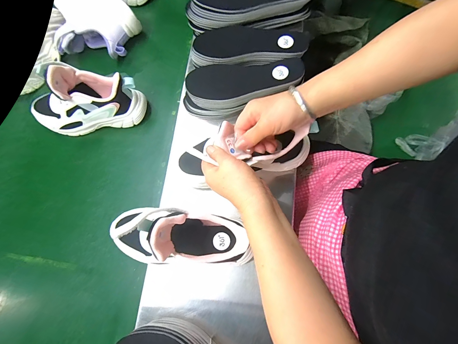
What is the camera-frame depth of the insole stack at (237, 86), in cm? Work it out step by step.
Edge pixels: (185, 89), (302, 79)
Actual size across the line of sight ≈ 21.7 cm
Size in pixels = √((302 − 185)² + (89 − 79)²) = 117 px
Focal length ≈ 230 px
Distance from the camera = focal length × actual size / size in pixels = 230 × 21.7 / 117 = 42.7 cm
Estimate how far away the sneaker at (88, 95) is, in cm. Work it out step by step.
Edge pixels: (34, 100), (143, 118)
Actual size across the line of sight ≈ 21.3 cm
Size in pixels = √((143 − 34)² + (118 − 100)²) = 110 px
Distance from the camera = focal length × actual size / size in pixels = 230 × 21.3 / 110 = 44.5 cm
